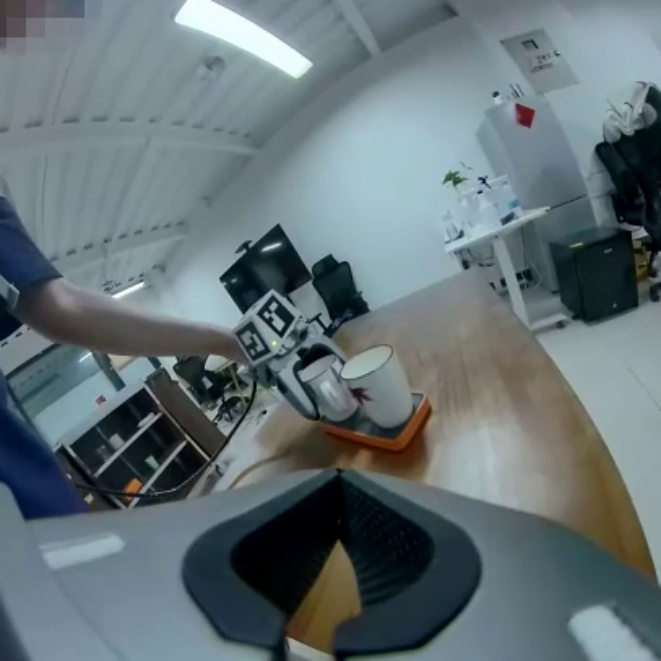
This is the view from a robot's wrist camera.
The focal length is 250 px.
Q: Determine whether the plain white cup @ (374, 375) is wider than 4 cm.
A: yes
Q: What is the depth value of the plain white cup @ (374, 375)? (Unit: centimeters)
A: 26.7 cm
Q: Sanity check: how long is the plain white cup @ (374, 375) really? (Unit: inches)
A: 4.0 in
